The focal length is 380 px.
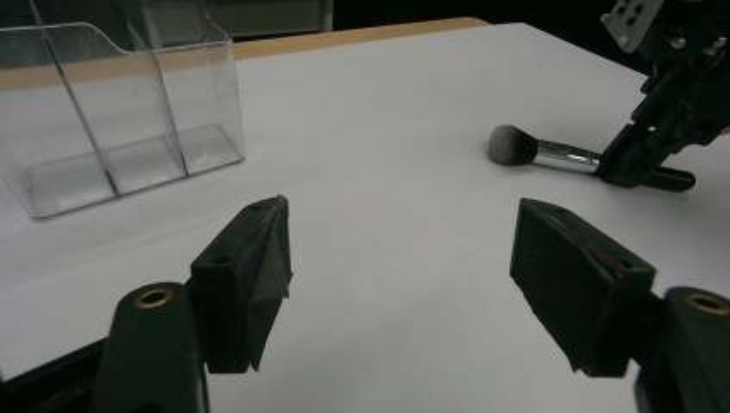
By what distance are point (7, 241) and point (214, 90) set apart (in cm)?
13.6

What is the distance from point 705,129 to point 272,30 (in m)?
1.741

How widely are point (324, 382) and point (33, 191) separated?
0.613 feet

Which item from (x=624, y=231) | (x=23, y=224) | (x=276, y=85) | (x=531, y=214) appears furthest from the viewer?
(x=276, y=85)

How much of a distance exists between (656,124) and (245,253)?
0.331 metres

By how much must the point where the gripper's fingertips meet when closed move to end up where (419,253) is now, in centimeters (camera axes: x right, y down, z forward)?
(2.3, 2.1, 11.2)

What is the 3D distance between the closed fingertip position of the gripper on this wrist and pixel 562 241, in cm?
4.7

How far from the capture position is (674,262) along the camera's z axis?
24.5 cm

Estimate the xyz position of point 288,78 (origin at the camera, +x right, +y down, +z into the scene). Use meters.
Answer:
(-0.078, -0.130, 0.377)

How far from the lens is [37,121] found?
0.183m

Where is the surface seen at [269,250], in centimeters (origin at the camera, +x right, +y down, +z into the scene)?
(-2.2, 1.0, 8.4)

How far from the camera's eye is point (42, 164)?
196mm

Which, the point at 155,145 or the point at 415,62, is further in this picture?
the point at 415,62

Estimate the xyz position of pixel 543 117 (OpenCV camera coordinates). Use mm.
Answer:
(179, -90, 376)

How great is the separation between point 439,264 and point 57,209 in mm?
223

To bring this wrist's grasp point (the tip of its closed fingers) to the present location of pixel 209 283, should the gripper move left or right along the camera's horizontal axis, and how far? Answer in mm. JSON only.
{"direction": "left", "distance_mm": 38}

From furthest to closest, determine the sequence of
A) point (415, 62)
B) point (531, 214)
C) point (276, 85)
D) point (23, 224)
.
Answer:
point (415, 62)
point (276, 85)
point (23, 224)
point (531, 214)

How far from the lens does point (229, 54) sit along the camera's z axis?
0.217 meters

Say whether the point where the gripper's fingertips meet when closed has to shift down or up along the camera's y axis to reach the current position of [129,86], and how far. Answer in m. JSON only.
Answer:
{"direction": "up", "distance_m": 0.071}

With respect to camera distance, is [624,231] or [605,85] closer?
[624,231]

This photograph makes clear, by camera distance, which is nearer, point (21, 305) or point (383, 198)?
point (21, 305)

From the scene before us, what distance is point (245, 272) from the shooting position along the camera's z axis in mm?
72

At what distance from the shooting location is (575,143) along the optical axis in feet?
1.131

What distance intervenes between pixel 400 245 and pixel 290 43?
0.376 metres

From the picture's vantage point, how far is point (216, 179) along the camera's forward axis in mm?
253

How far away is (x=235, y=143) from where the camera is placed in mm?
257

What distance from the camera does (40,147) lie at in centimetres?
19.0
